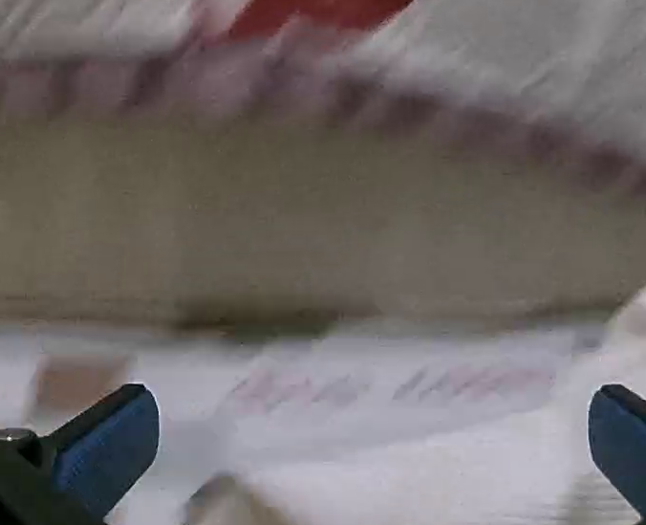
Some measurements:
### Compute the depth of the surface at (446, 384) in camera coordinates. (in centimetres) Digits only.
53.7

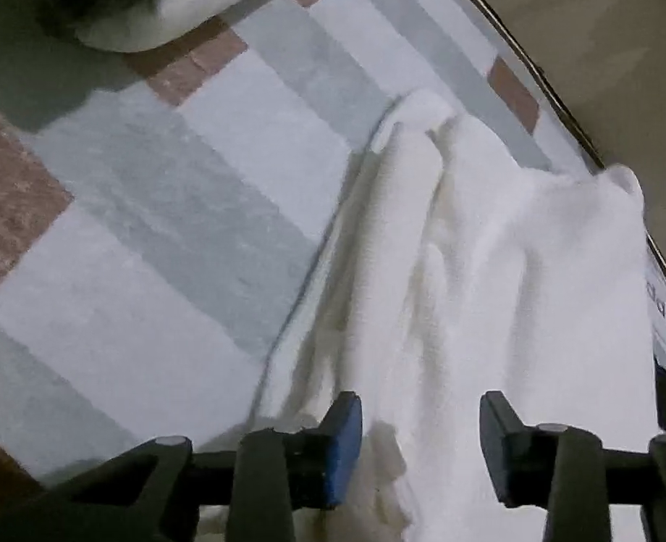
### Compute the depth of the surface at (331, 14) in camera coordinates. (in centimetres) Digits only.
31.9

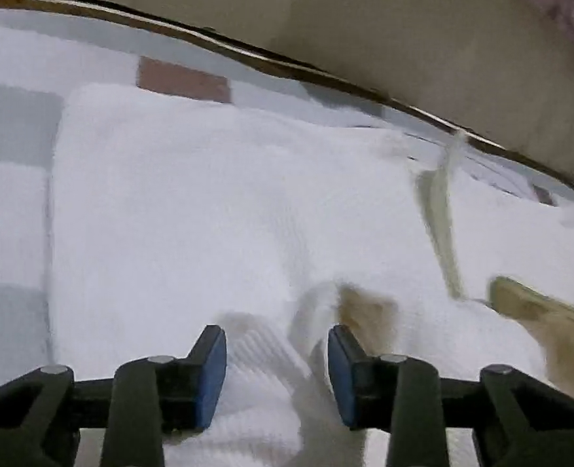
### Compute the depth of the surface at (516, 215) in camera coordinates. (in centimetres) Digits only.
41.0

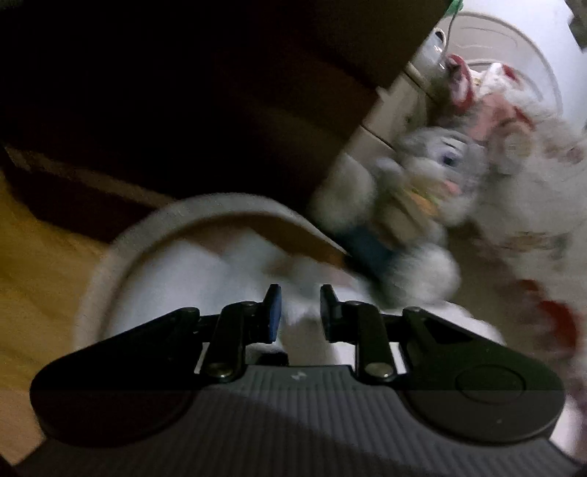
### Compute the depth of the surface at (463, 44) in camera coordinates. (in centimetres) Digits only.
61.3

